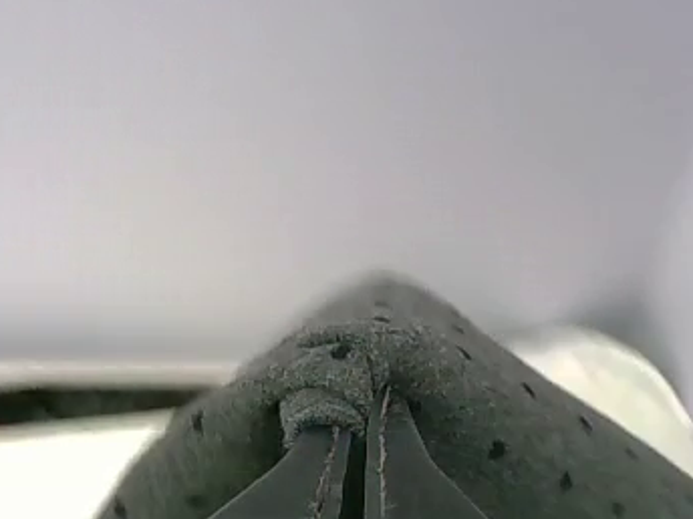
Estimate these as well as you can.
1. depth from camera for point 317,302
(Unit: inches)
That's 25.1 inches.
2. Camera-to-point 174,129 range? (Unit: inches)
Roughly 19.1 inches.
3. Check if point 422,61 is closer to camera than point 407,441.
No.
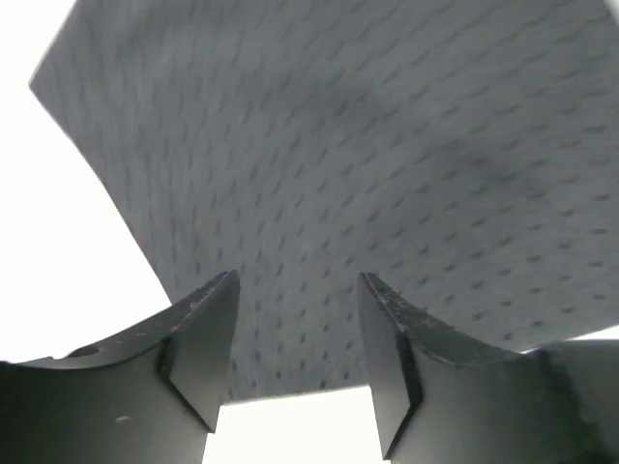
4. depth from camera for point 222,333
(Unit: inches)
That's 5.1 inches.
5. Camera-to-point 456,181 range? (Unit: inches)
Roughly 10.7 inches.
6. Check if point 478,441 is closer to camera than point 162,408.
Yes.
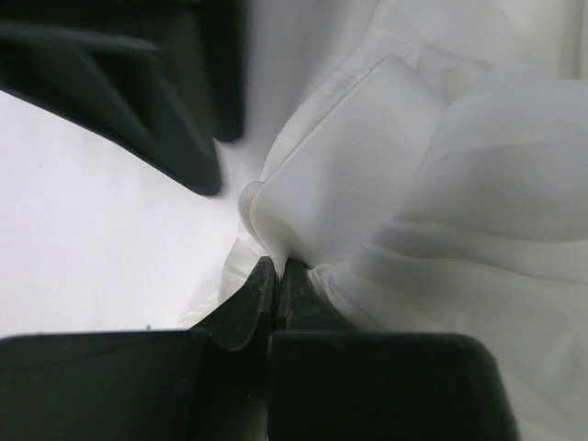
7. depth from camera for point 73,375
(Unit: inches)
That's 1.2 inches.
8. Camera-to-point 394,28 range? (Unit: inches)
Roughly 5.5 inches.
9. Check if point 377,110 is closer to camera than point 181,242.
Yes.
